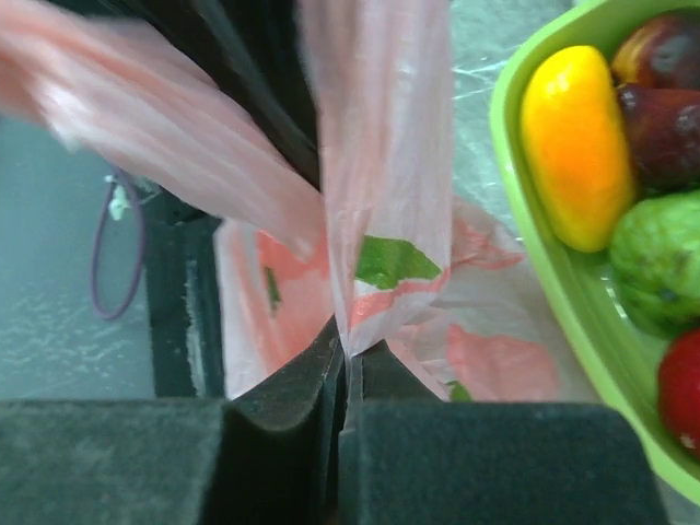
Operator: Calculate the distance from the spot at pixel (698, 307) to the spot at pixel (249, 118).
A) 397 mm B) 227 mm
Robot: B
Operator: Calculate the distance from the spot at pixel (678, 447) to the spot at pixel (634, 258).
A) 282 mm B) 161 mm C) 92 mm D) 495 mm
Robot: C
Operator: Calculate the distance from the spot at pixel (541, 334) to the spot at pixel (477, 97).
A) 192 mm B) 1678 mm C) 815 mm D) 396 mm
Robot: A
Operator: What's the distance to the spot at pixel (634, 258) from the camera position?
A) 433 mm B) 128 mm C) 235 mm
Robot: C
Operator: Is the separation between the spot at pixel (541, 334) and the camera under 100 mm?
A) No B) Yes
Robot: A
